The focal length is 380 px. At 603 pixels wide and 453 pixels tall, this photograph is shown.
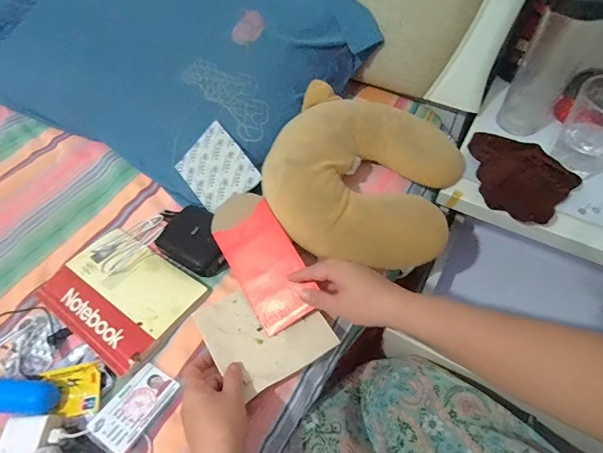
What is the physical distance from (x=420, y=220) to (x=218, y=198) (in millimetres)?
289

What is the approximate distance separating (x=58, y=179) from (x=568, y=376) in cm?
75.0

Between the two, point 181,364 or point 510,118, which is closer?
point 181,364

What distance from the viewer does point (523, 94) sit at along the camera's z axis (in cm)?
63.7

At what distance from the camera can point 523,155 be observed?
1.800ft

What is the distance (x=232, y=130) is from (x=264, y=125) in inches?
1.95

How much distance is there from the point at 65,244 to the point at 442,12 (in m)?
0.680

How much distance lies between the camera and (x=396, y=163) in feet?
1.926

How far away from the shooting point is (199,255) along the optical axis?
51.4 centimetres

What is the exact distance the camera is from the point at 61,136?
0.701 metres

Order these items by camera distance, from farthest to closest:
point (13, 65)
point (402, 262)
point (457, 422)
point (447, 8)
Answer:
1. point (13, 65)
2. point (447, 8)
3. point (402, 262)
4. point (457, 422)

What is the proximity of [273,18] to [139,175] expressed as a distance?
0.338 m

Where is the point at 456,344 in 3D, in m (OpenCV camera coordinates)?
(0.143, 0.110, 0.349)

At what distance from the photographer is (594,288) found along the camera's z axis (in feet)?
2.101

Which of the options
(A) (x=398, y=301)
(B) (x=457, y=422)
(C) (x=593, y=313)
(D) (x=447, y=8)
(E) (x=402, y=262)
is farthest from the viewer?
(C) (x=593, y=313)

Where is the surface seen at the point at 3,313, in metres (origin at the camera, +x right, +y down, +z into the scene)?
(-0.397, 0.116, 0.502)

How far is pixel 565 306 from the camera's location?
66.8 cm

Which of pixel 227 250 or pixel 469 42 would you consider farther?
pixel 469 42

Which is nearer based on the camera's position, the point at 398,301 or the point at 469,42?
the point at 398,301

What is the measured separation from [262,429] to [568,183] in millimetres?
528

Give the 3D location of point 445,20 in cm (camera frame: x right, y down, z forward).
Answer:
(22.8, -32.5, 59.5)

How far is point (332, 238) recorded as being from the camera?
482mm

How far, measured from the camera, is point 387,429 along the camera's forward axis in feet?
1.541
